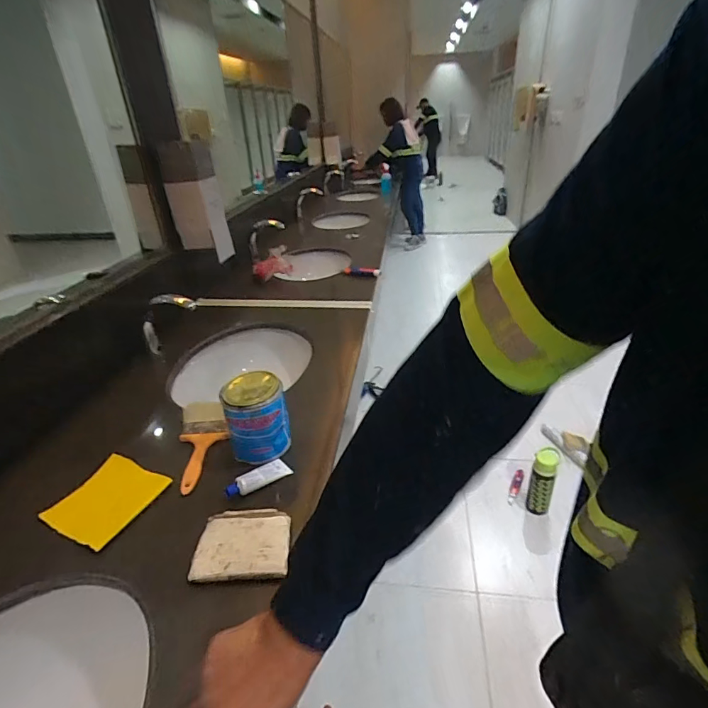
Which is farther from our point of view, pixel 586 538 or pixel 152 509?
pixel 152 509

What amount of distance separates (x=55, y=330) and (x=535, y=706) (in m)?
1.288

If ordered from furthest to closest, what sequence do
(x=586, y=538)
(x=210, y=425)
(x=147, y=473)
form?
1. (x=210, y=425)
2. (x=147, y=473)
3. (x=586, y=538)

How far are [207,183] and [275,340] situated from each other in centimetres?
49.6

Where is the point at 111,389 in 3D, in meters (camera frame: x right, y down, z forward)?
(-0.590, 0.087, 1.019)

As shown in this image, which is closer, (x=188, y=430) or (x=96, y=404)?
(x=188, y=430)

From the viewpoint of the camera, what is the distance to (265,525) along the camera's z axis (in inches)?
23.97

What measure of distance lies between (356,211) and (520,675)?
2431 millimetres

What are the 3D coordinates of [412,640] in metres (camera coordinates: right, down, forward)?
(0.176, 0.863, 1.265)

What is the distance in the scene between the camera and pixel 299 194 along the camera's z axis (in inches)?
94.64

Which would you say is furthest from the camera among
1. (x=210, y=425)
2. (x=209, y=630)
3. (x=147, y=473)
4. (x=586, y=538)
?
(x=210, y=425)

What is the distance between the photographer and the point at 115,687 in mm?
602

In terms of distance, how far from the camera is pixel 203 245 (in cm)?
134.0

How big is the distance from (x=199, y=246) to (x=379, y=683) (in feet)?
4.560

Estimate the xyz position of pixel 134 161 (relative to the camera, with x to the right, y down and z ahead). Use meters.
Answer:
(-0.592, -0.520, 1.133)

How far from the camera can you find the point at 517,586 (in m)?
1.468

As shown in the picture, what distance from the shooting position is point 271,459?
748 mm

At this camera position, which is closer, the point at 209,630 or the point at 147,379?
the point at 209,630

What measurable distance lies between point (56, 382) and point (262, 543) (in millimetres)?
662

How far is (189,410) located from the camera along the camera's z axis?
2.763ft

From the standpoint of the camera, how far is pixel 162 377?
1123 mm

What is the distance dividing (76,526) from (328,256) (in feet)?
4.862

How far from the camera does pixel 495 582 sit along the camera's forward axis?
4.845 ft
